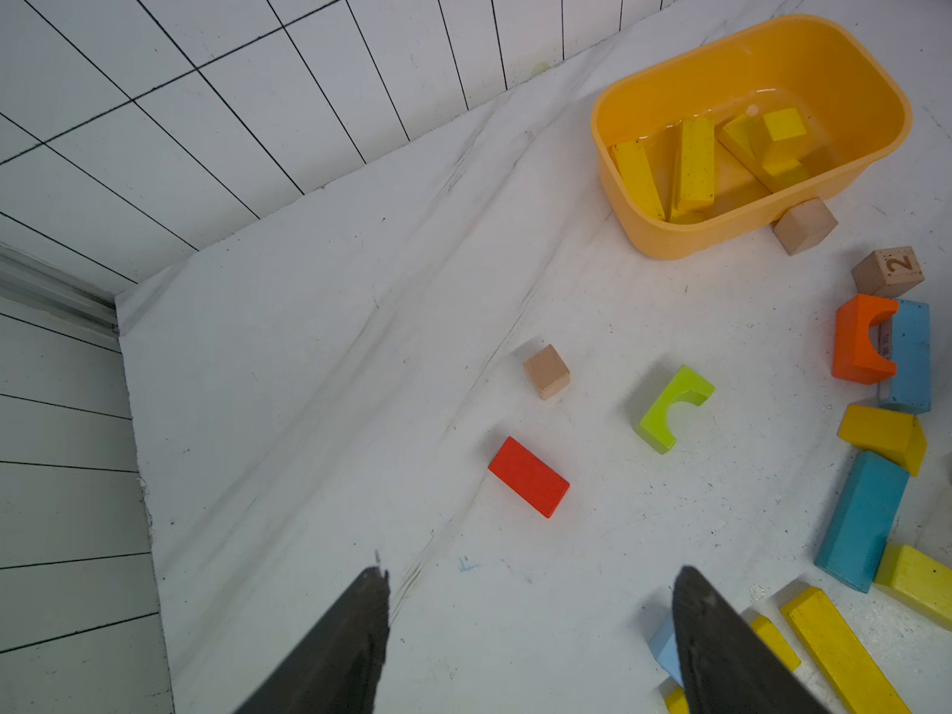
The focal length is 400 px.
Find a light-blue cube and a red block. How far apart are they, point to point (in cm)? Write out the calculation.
Light-blue cube: pixel (859, 529), depth ~ 28.5 cm
Red block: pixel (518, 467), depth ~ 30.7 cm
Gap across the image ~ 24.5 cm
Depth gap = 30.7 - 28.5 = 2.2 cm
Straight-line distance = sqrt(gap across the image**2 + depth gap**2) = sqrt(24.5**2 + 2.2**2) = 24.6 cm
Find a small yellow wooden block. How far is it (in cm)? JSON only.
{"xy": [926, 586], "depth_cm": 25.9}
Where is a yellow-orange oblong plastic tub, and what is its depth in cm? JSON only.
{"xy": [795, 60], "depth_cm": 39.2}
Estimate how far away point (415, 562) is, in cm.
32.1
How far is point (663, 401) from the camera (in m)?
0.311
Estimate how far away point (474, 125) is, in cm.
44.9
